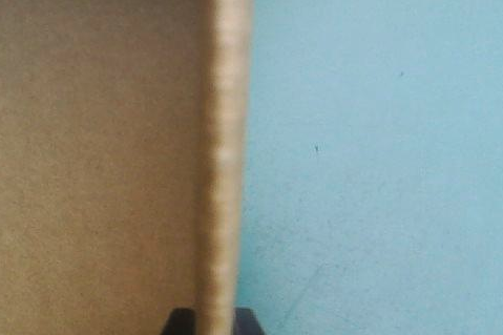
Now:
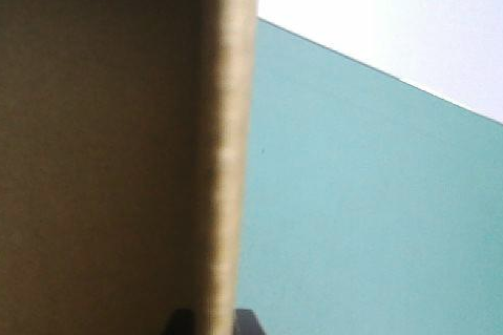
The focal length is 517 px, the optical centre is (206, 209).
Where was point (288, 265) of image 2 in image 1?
[411, 200]
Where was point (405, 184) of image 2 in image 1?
out of view
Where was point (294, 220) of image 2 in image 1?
[422, 146]
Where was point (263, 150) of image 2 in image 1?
[383, 68]
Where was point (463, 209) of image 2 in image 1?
out of view
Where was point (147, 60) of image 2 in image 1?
out of view
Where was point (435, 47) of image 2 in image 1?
out of view
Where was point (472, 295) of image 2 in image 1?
out of view
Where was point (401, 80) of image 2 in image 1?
out of view
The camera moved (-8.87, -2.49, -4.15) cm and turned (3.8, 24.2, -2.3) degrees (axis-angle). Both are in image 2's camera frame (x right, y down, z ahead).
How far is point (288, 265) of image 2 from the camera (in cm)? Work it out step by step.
In image 1: (411, 200)
Lens distortion: small
With the camera's turn undone = (411, 200) rotated by (-3.8, -24.2, 2.3) degrees = (182, 238)
Shift in x = 182 - 288 = -106 px
Pixels from centre = 182 - 206 = -24 px
Depth = (focal length · move right - pixels from centre · move ahead) / shift = (517 · (-8.87) - (-24) · (-4.15)) / (-106) = (-4585.79 - 99.6) / (-106) = -4685.39 / (-106) = 44.2 cm
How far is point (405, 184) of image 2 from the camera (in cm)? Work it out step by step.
In image 1: out of view, so can't triangulate
Depth by eye ≈ 51.0 cm
